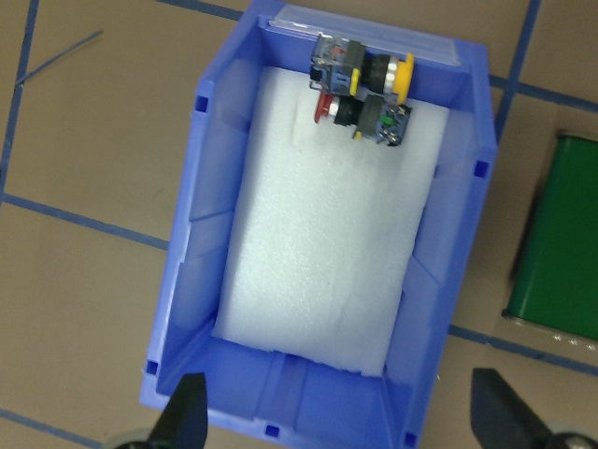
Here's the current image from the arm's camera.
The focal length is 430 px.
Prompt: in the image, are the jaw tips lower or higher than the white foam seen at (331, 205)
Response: lower

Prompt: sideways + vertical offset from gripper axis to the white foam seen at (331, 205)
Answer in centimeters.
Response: 1.3cm to the right and 4.9cm up

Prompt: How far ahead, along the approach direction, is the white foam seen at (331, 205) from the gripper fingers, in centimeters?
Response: 24.3cm

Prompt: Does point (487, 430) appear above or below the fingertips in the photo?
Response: below

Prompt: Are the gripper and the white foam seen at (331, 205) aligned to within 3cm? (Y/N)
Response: N

